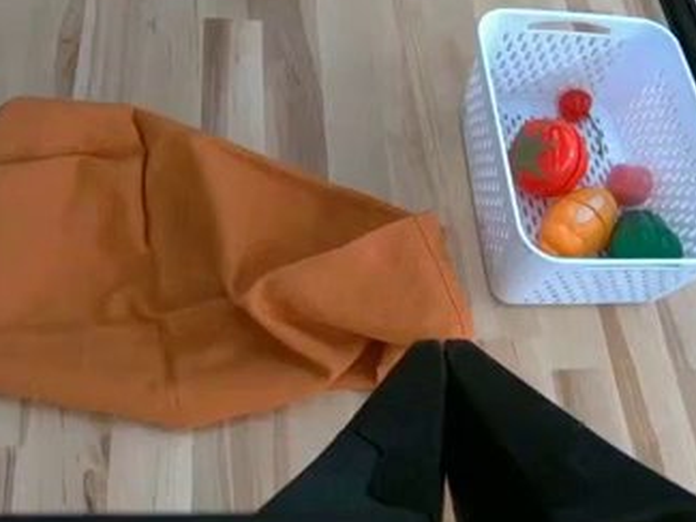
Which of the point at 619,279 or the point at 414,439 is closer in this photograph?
the point at 414,439

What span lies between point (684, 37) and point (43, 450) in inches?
22.97

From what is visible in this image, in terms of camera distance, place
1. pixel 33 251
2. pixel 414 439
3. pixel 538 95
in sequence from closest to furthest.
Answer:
pixel 414 439 → pixel 33 251 → pixel 538 95

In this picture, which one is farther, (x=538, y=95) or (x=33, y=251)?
(x=538, y=95)

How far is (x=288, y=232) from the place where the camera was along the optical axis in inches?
17.10

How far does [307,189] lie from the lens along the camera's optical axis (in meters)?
0.454

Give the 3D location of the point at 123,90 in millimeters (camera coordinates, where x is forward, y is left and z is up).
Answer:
(496, 157, 120)

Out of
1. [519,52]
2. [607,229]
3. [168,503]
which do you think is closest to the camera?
[168,503]

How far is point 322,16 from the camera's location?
0.554m

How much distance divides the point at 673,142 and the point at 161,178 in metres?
0.343

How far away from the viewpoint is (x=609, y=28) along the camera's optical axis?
484 mm

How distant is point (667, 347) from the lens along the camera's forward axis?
0.459m

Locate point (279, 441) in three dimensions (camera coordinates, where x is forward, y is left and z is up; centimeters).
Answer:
(40.2, 3.8, -10.3)

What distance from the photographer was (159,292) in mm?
419

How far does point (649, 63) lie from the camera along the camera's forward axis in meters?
0.488

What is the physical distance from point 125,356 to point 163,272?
0.055 meters

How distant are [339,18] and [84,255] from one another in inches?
10.95

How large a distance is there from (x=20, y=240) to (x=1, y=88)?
0.139 metres

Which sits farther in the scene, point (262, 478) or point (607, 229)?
point (607, 229)

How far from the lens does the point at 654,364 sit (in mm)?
452

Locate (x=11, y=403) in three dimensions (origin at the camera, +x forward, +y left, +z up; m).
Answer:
(0.394, 0.184, -0.078)

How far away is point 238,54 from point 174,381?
0.849ft

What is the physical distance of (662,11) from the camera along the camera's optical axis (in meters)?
0.612
